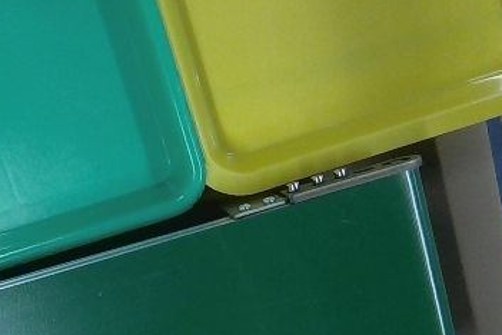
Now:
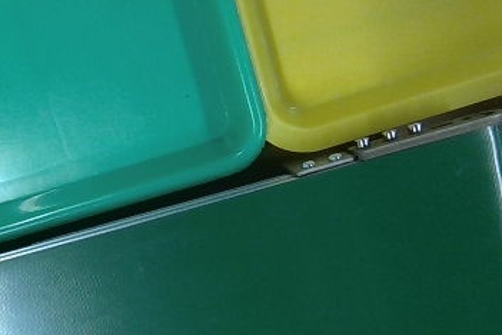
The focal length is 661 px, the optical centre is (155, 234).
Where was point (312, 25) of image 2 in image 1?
[246, 77]
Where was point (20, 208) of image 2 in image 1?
out of view
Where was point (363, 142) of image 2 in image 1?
[294, 186]
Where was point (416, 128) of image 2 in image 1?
[341, 172]
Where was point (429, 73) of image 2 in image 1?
[353, 121]
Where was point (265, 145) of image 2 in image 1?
[205, 189]
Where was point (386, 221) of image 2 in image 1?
[317, 258]
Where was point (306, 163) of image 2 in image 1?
[243, 206]
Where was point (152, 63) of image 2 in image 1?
[97, 113]
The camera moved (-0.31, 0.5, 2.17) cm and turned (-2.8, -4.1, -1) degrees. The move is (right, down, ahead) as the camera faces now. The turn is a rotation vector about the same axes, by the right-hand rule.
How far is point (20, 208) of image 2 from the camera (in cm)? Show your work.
In image 1: out of view, so can't triangulate
Depth by eye: about 42.9 cm
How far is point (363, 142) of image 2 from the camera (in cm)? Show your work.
In image 1: (294, 186)
Lens distortion: small
With the camera's turn undone = (294, 186) rotated by (2.8, 4.1, 1) degrees = (346, 155)
Parallax in x = 346 - 363 = -17 px
Pixels from centre = 346 - 155 = 191 px
Depth = (focal length * move right - pixels from centre * move ahead) / parallax = (661 * (-0.31) - 191 * 2.17) / (-17) = (-204.91 - 414.47) / (-17) = -619.38 / (-17) = 36.4 cm
